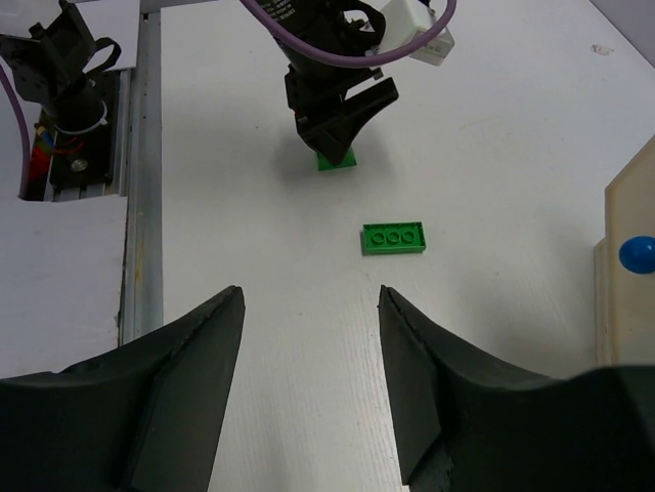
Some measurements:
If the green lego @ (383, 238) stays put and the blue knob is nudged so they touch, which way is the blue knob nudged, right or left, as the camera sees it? Left
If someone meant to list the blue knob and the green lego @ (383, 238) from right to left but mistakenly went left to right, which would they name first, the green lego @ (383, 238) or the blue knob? The green lego
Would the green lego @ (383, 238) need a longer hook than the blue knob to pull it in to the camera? Yes
